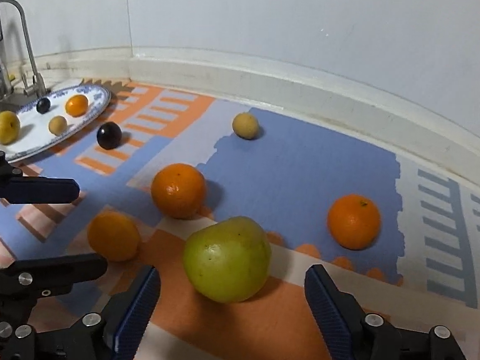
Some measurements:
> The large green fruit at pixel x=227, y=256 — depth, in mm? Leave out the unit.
123
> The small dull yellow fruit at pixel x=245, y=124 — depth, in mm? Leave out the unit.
257
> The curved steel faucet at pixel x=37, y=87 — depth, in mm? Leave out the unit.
389
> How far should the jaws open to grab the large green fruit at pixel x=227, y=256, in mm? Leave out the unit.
47
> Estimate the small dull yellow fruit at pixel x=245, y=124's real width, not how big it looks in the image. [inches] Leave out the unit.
1.1
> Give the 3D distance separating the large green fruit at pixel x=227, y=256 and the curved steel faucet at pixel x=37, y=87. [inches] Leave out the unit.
21.9
